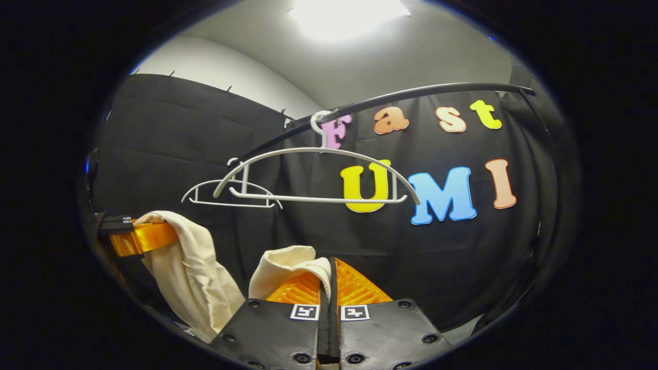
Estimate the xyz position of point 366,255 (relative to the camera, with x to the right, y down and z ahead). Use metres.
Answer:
(0.184, 0.379, 0.747)

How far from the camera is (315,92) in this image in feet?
8.121

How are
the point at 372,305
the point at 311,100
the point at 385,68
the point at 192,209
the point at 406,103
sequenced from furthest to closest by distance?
the point at 311,100, the point at 385,68, the point at 406,103, the point at 192,209, the point at 372,305

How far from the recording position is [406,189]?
77.7 cm

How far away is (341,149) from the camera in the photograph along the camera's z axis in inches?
40.79

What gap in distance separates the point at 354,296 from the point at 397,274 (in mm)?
753

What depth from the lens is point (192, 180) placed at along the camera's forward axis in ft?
2.149

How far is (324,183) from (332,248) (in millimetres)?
456

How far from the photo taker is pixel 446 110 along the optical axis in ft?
2.384

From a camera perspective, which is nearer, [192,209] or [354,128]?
[192,209]

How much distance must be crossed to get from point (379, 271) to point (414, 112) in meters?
1.059

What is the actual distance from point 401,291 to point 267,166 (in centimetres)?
119.4

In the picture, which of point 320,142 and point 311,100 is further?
point 311,100

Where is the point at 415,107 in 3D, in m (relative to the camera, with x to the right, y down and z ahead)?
(0.552, -0.598, 0.841)

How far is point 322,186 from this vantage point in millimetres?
1028

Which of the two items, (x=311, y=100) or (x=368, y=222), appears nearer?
(x=368, y=222)

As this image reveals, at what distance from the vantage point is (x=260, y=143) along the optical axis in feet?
3.585

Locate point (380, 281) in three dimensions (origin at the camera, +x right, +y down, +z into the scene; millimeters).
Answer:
(248, 516, 658)

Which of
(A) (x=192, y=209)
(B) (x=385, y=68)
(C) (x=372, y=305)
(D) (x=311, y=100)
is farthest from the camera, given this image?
(D) (x=311, y=100)

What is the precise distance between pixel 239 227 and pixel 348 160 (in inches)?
31.29

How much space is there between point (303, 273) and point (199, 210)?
850 mm

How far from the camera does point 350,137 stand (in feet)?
3.366

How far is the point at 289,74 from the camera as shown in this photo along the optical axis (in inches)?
79.35
